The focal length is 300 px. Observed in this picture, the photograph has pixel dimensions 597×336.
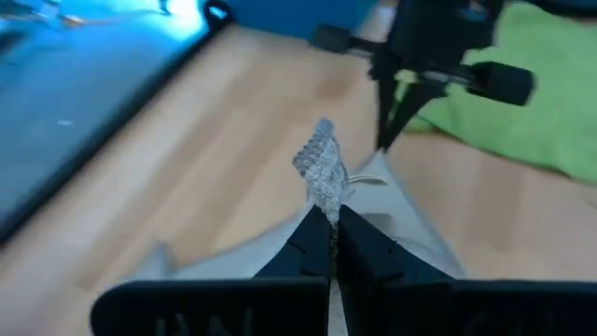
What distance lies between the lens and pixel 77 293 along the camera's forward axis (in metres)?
0.32

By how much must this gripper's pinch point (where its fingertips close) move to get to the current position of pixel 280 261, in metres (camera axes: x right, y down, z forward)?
(-0.015, 0.001, -0.044)

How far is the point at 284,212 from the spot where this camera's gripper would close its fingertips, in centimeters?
23.8

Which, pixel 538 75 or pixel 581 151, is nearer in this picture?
pixel 581 151

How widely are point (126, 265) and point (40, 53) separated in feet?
9.41

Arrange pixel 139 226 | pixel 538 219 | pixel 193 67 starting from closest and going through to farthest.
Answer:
pixel 538 219 < pixel 139 226 < pixel 193 67

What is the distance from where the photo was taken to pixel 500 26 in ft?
1.54

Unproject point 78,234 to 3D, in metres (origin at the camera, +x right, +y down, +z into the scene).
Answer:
(-0.265, 0.076, 0.357)

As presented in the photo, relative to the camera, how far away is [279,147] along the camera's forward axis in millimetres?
399

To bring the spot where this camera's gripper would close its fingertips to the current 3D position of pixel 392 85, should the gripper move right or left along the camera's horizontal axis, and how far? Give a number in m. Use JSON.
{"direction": "right", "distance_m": 0.070}

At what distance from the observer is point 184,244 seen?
336 millimetres

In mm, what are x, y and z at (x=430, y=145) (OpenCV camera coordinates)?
(161, -32, 375)

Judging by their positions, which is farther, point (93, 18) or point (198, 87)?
point (93, 18)

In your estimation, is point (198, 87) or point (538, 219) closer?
point (538, 219)

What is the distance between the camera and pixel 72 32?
243.6 cm

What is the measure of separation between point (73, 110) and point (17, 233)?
193.5 cm

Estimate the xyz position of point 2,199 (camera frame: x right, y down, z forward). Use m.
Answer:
(-0.375, 0.036, 0.376)

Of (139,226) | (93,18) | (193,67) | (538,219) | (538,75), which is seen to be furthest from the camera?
(93,18)

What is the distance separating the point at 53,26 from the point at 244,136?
3127 mm

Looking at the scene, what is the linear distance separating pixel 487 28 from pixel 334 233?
19.0 centimetres

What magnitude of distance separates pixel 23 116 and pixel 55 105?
0.633ft

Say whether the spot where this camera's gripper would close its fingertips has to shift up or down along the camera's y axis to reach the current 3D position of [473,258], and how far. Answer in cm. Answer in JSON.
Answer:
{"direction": "down", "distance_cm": 6.6}

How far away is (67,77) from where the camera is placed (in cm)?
209.2

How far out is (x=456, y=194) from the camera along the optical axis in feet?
1.10

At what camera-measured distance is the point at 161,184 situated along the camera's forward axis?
386 millimetres

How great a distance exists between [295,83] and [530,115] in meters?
0.32

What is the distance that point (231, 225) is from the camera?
0.34 m
